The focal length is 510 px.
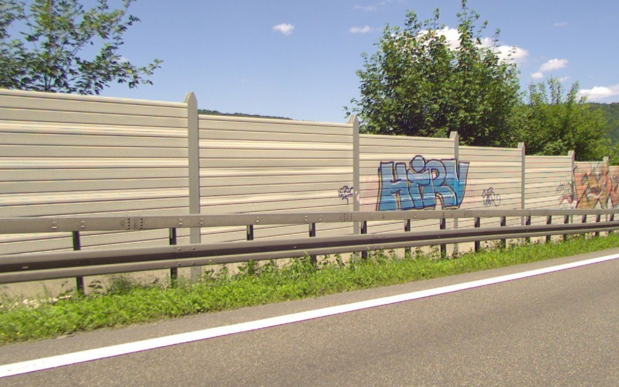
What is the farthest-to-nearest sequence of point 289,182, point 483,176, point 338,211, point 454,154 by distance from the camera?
point 483,176 → point 454,154 → point 338,211 → point 289,182

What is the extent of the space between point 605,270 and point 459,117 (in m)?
7.66

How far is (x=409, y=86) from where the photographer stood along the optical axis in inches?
673

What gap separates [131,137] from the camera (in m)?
8.40

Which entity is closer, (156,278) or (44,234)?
(44,234)

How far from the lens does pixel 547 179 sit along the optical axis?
17888 millimetres

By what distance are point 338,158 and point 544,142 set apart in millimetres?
16323

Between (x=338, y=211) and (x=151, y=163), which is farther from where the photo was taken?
(x=338, y=211)

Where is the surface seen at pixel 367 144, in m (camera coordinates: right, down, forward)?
(1.34, -1.10, 11.79)

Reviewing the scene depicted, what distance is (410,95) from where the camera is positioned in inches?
664

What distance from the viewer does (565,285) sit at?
869 centimetres

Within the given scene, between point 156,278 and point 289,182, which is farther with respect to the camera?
point 289,182

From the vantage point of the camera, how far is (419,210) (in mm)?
10894

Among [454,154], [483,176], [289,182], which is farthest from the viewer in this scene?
[483,176]

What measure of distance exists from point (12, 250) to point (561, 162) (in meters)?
17.6

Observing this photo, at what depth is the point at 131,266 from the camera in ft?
22.4

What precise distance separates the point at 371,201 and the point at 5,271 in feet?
25.6

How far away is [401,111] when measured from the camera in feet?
60.2

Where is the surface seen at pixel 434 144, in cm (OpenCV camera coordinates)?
(332, -125, 1345)

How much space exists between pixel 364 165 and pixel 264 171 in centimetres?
274

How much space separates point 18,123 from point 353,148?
21.5 ft

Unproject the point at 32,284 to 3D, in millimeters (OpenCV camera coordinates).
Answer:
(-4006, 1273, 7524)

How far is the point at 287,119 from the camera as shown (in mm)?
10347
